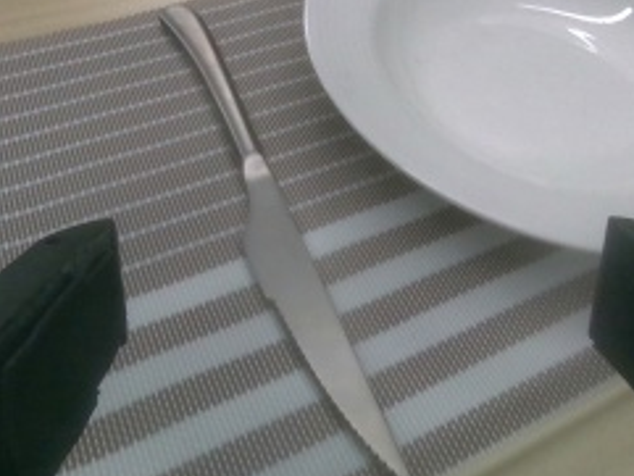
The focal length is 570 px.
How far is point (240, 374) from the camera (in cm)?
17.7
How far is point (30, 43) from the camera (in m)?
0.261
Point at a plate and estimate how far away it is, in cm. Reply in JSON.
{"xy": [572, 67], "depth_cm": 26.5}
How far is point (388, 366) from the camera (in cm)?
18.1
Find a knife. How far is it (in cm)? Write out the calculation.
Position in the image: (282, 251)
Edge pixels: (247, 267), (304, 240)
Size in the image = √((304 - 247)² + (267 - 240)²) = 63 px
Physical size ≈ 2.3 cm
Distance from the camera = focal length × physical size / size in the image = 570 × 2.3 / 63 = 20.8 cm
